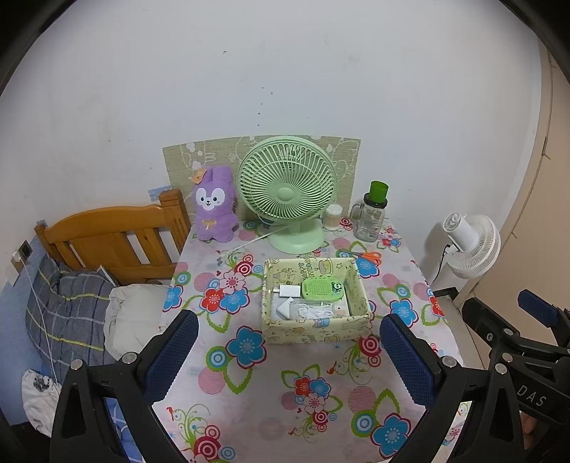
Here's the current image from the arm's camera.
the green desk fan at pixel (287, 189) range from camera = 44 cm
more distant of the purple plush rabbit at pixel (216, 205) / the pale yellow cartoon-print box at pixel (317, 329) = the purple plush rabbit
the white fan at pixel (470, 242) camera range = 65 cm
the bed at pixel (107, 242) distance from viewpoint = 69 cm
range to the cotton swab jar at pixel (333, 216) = 67 cm
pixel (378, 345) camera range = 41 cm
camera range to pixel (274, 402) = 33 cm
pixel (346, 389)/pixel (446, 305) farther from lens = pixel (446, 305)
